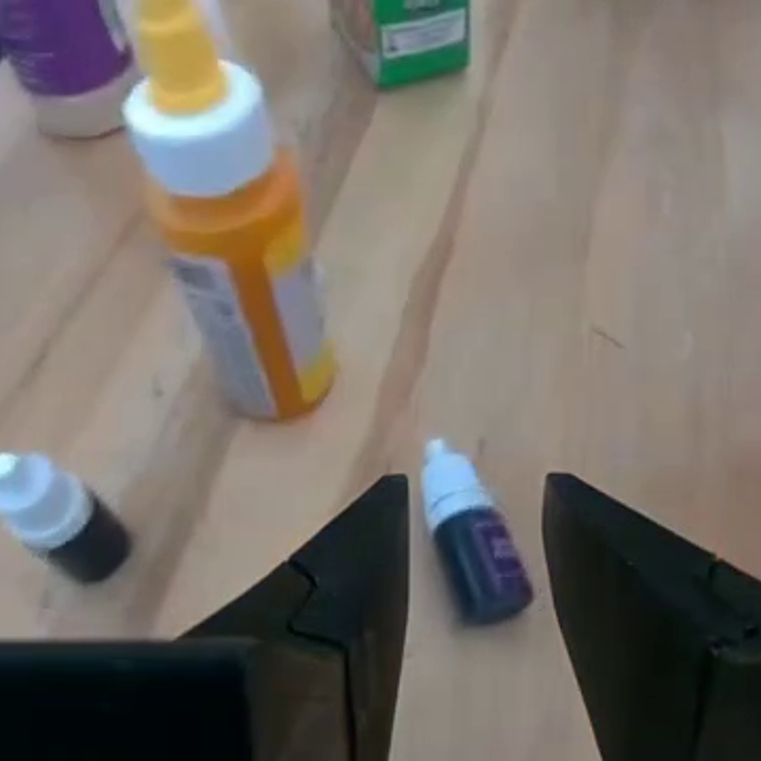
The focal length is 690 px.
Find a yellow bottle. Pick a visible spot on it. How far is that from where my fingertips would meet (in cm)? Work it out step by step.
Where the fingertips would meet: pixel (474, 499), depth ≈ 10.9 cm
Yellow bottle: pixel (231, 210), depth ≈ 14.0 cm
Forward = object depth − fingertip depth = 14.0 − 10.9 = 3.1 cm
Right of the fingertips ≈ -4.7 cm
Down from the fingertips ≈ -5.4 cm
Total distance = √(forward² + right² + down²) = √(3.1² + (-4.7)² + (-5.4)²) = 7.8 cm
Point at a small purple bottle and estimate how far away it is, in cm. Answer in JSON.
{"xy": [474, 544], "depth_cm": 16.2}
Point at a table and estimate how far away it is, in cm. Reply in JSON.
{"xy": [743, 127], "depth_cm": 27.4}
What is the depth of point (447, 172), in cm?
26.3
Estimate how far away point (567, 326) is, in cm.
21.9
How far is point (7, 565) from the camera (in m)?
0.18
